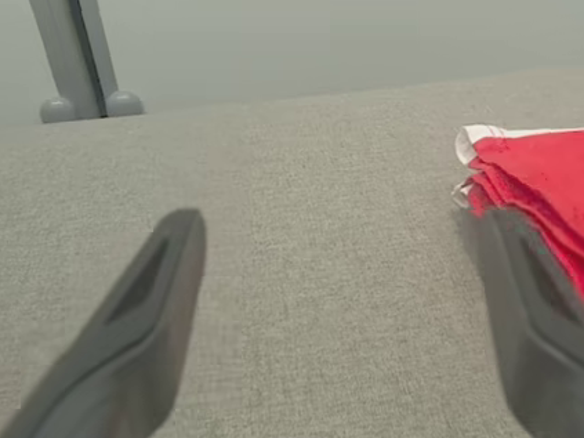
[request] Could you tell me how far apart the point at column 153, row 152 and the point at column 239, row 125 really are? Answer in cm.
[reply] That's roughly 5.9 cm.
[request] How far is the point at column 254, row 176 from where the picture was taken? Answer in cm.
[reply] Its depth is about 37.3 cm.
[request] What's the range from the camera to the point at column 287, row 49? Answer in cm.
[reply] Roughly 76.8 cm from the viewpoint.
[request] What's the camera's distance to the point at column 402, row 217? Answer in cm.
[reply] I'd estimate 33.1 cm.
[request] What's the camera's distance to the point at column 2, row 180? Answer in cm.
[reply] The point at column 2, row 180 sits about 39.4 cm away.
[request] Which one is deeper in the image, the point at column 239, row 125 or the point at column 428, row 198?
[reply] The farther one is the point at column 239, row 125.
